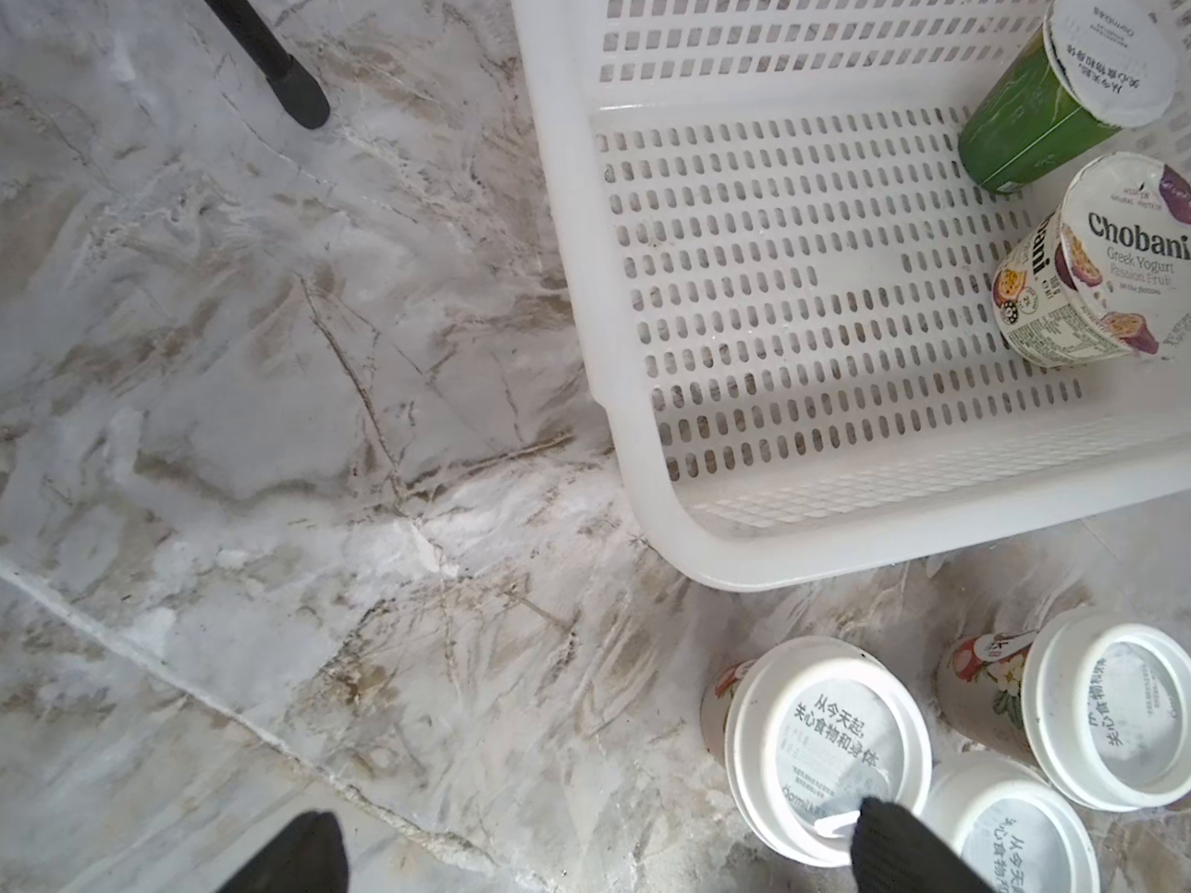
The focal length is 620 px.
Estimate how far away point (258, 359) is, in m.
0.264
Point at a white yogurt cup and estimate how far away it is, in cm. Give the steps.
Position in the image: (811, 720)
Edge pixels: (733, 793), (915, 703)
Size in pixels = √((915 - 733)² + (793 - 703)²) = 203 px
Real size ≈ 6.9 cm
Depth = focal length × real size / size in pixels = 620 × 6.9 / 203 = 21.1 cm
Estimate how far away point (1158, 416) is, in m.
0.311
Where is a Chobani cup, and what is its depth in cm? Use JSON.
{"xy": [1088, 80], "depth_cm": 27.3}
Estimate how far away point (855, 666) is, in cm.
21.0
